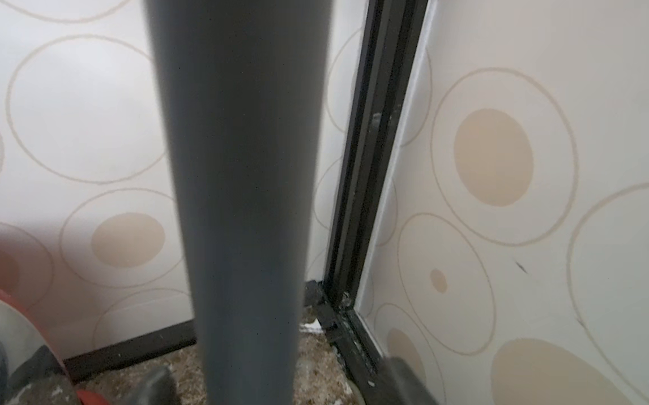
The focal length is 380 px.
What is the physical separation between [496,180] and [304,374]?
0.220 meters

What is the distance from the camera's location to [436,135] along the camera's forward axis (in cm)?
29.5

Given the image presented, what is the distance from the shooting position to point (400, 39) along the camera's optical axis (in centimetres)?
27.4

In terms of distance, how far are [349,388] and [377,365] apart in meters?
0.077

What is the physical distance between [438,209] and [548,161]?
97mm

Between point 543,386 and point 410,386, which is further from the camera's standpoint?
point 543,386

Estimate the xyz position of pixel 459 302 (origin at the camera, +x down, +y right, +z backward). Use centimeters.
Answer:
(6.9, 9.9, -31.3)

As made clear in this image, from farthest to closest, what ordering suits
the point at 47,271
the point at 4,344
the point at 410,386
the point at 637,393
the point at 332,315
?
the point at 332,315 → the point at 47,271 → the point at 637,393 → the point at 4,344 → the point at 410,386

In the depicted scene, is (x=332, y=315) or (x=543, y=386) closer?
(x=543, y=386)

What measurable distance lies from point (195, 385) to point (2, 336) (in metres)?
0.180

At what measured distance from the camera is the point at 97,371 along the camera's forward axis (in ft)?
1.090

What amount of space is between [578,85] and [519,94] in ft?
0.102

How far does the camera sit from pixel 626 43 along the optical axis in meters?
0.181

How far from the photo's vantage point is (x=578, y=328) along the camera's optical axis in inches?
9.20

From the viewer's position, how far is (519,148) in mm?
238

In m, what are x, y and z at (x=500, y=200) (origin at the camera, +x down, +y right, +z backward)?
(-0.003, 0.109, -0.258)

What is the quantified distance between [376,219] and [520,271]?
0.474ft

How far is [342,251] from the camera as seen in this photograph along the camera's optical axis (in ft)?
1.314

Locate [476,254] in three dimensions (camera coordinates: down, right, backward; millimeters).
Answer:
(32, 103, -286)

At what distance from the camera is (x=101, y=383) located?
12.40 inches

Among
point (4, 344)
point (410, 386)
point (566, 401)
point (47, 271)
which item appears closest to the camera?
point (410, 386)

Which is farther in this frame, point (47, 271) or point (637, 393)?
point (47, 271)

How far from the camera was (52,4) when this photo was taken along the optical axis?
0.617 ft
